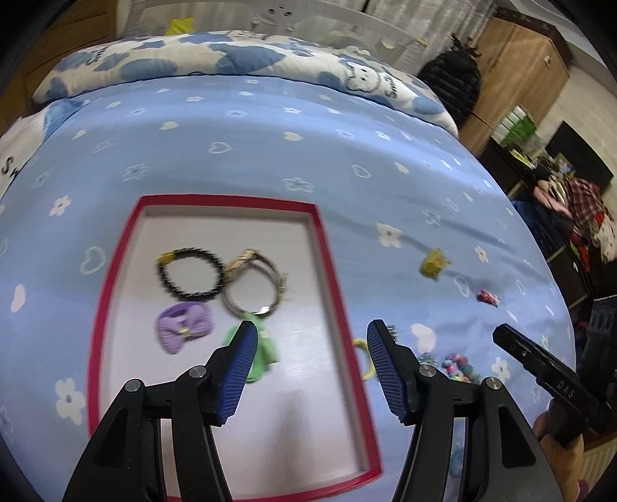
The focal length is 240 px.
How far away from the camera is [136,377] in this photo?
13.6cm

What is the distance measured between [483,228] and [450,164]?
0.31 m

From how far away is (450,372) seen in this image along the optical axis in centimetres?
21.9

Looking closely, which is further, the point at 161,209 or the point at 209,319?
the point at 161,209

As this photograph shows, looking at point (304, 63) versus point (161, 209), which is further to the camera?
point (304, 63)

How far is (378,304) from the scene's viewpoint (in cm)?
25.0

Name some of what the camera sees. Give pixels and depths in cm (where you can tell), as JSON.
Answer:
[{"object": "gold bangle", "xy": [257, 288]}, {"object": "purple bow", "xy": [185, 326], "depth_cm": 16.6}, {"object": "red-rimmed white tray", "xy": [332, 278], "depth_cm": 22.5}, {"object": "patterned pillow", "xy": [231, 58]}, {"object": "green clip", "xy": [264, 350], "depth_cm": 17.6}, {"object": "black bead bracelet", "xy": [191, 276]}]

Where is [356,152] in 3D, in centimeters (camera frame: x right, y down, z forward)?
(8.9, -22.7, 43.7)

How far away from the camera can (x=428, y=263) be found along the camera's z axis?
0.30 metres

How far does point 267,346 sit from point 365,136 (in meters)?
0.53

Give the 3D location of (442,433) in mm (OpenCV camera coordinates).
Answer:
(36, 46, 46)

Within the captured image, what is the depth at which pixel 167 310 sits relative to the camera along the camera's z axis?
0.568 feet

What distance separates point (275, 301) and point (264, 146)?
0.911 feet

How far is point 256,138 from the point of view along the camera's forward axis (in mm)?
367

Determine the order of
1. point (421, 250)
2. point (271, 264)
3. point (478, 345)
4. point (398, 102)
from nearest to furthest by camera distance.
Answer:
point (271, 264), point (478, 345), point (421, 250), point (398, 102)

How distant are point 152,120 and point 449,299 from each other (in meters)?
0.61

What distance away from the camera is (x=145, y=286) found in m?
0.18

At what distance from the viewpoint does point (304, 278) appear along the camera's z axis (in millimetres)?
241
